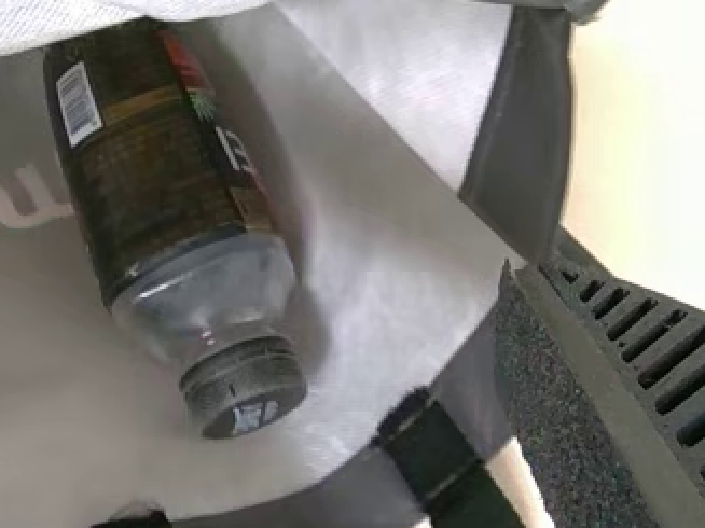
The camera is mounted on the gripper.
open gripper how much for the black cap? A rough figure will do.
Approximately 4 centimetres.
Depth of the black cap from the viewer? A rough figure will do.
Approximately 27 centimetres.
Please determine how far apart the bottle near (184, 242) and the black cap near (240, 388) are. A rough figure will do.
Approximately 5 centimetres.
